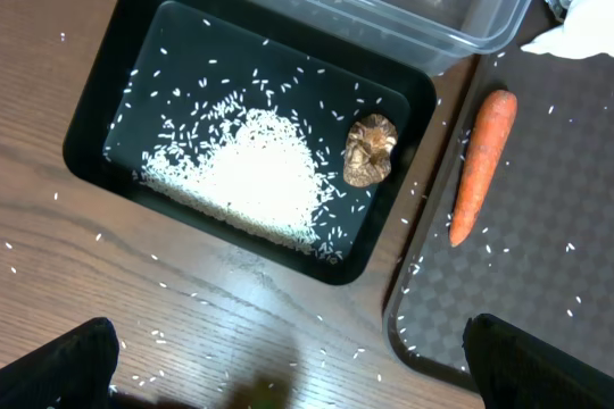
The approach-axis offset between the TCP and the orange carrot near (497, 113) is 23.4 cm.
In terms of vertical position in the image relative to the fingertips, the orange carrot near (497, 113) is further up.
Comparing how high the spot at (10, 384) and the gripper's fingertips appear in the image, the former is lower.
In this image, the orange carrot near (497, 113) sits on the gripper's right.
